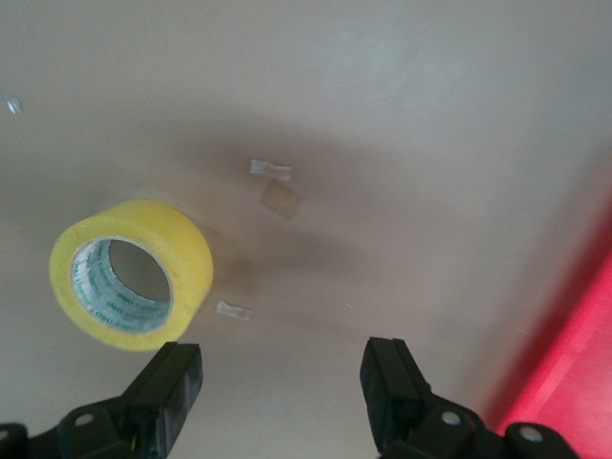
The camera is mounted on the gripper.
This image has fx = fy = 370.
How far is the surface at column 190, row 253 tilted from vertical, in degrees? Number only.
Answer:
3
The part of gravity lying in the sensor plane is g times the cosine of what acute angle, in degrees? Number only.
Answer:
71
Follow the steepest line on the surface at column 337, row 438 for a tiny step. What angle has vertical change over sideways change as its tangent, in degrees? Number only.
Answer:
0
